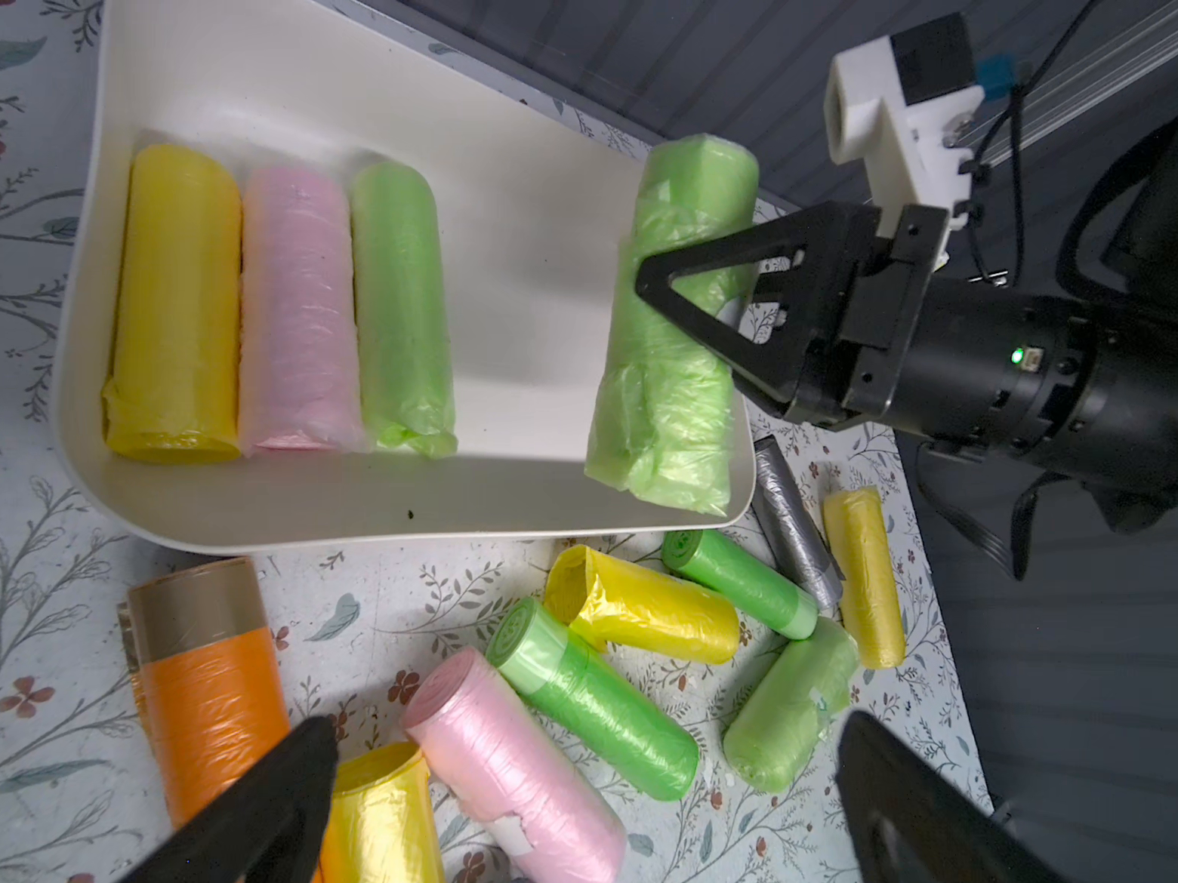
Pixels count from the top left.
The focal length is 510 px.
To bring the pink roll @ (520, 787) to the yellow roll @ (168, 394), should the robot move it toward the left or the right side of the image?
left

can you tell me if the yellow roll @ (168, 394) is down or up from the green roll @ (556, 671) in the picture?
up

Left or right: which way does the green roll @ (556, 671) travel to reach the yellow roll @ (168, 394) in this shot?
left

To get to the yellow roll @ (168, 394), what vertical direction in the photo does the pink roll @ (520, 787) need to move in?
up

